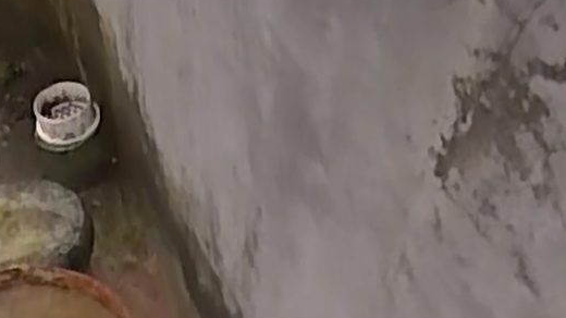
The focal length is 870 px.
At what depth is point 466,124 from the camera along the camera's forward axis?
0.50 metres

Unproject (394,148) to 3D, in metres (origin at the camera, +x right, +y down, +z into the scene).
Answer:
(0.070, -0.007, 0.577)

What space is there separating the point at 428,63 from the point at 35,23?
1371 millimetres

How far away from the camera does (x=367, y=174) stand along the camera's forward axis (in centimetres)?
62.6

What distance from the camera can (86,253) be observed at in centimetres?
120.7

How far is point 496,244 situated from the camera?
1.662 feet

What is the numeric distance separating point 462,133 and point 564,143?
83mm

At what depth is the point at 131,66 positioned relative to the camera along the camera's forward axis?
3.919 ft

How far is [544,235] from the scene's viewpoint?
45.8 cm

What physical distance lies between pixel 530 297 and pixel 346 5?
210mm

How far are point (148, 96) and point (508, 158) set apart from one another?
772 mm

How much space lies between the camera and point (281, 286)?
0.89 m

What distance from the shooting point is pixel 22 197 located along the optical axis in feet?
4.10

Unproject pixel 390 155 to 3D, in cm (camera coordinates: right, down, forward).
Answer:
(6.8, -0.3, 58.5)

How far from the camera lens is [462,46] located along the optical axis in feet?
1.58

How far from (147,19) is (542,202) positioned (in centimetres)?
70.3

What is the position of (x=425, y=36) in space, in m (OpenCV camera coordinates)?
(0.079, -0.069, 0.505)
